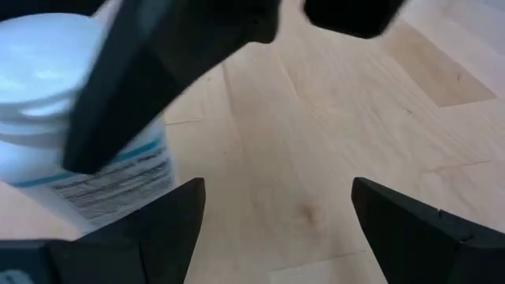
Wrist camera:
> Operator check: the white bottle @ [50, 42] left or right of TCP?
left
